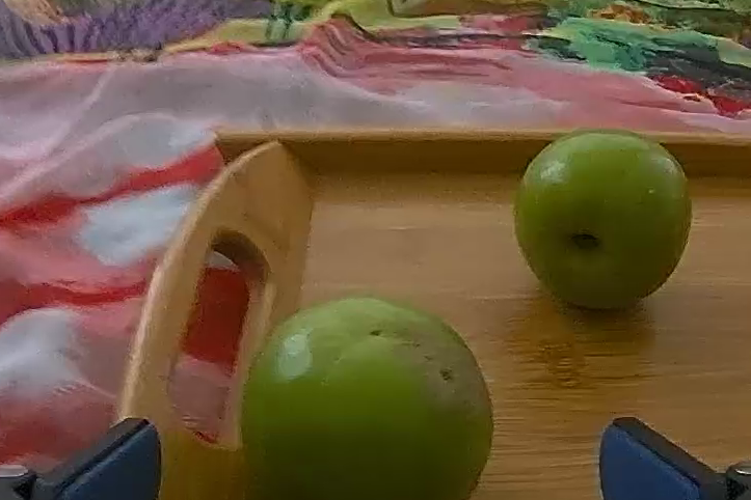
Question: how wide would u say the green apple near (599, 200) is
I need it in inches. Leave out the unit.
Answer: 2.2

